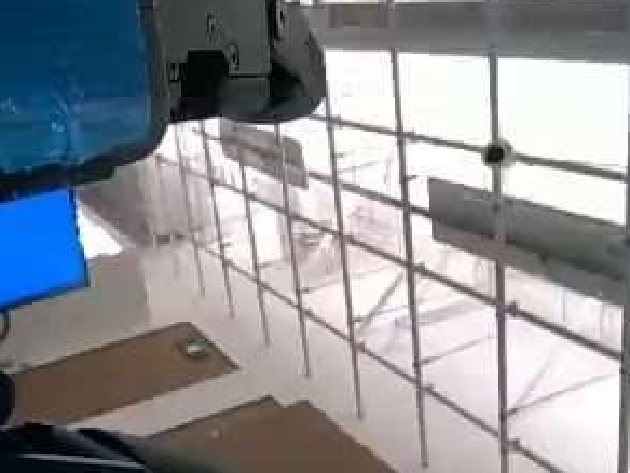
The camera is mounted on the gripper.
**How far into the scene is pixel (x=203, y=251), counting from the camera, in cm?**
497

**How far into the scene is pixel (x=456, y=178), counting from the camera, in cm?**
331

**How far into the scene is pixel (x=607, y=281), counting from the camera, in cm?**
281

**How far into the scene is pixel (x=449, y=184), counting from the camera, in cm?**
331

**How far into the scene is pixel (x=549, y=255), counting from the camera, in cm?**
298

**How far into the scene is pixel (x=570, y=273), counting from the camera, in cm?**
293

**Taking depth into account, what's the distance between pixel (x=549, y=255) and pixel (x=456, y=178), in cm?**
50

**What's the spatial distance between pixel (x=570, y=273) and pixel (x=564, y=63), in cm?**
67

